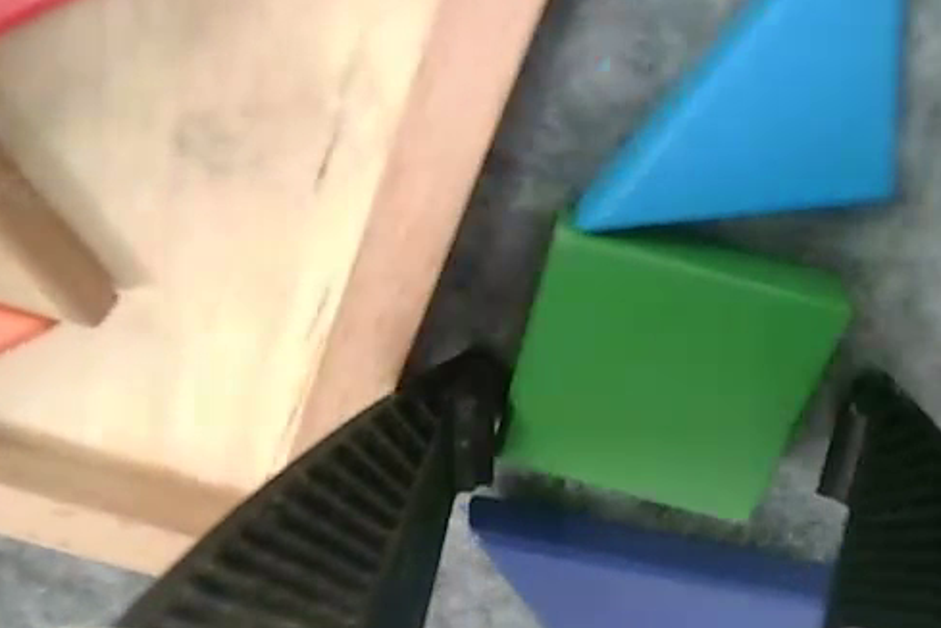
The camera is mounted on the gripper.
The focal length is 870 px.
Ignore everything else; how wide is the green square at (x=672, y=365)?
3.6 cm
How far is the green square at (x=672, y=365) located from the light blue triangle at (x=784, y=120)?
3.3 cm
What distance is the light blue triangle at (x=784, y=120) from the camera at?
9.7 cm
